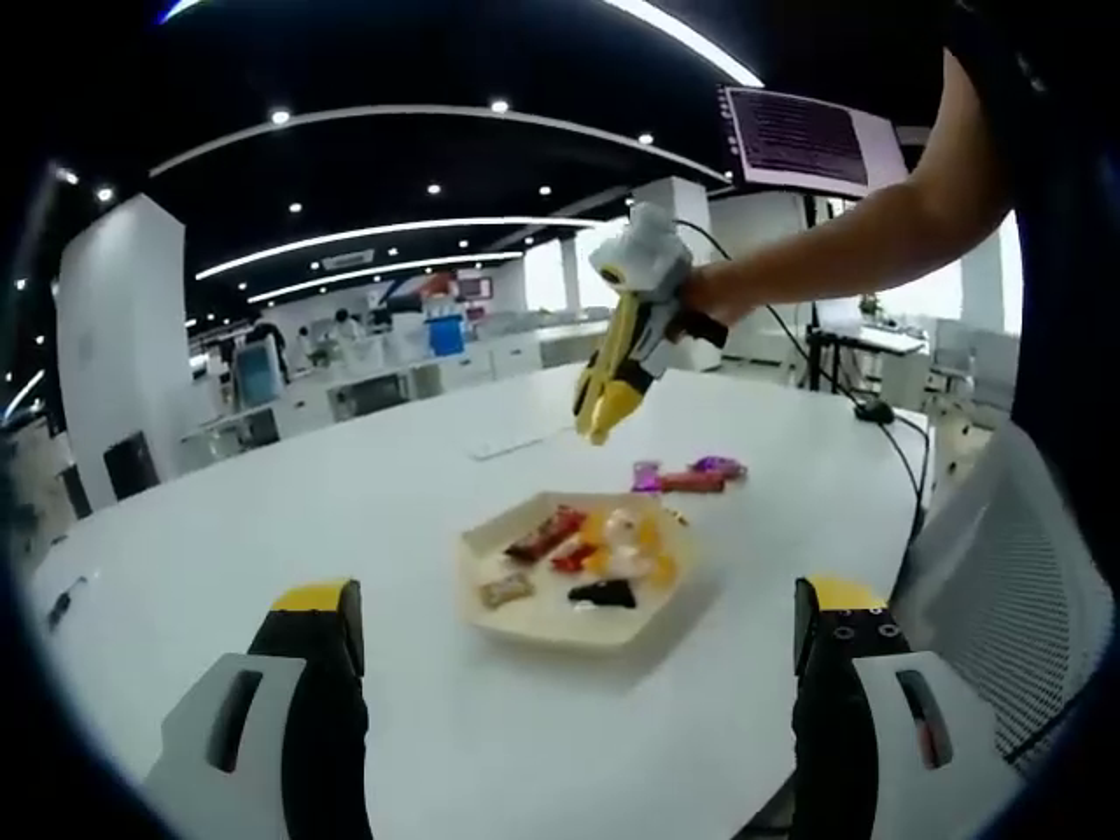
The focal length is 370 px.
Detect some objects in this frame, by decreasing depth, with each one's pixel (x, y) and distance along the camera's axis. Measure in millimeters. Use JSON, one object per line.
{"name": "monitor", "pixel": [399, 303], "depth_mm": 5548}
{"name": "monitor", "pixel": [466, 287], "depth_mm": 5143}
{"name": "purple wrapped candy", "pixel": [646, 475], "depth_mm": 462}
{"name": "purple wrapped candy", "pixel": [728, 468], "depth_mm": 447}
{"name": "red wrapped snack", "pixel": [679, 482], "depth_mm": 440}
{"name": "red wrapped snack", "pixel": [566, 522], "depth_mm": 368}
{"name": "red wrapped snack", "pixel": [571, 562], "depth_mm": 311}
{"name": "brown wrapped snack", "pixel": [492, 595], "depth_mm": 283}
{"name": "black wrapped candy", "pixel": [616, 592], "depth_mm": 270}
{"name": "beige tray", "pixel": [546, 618], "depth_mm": 261}

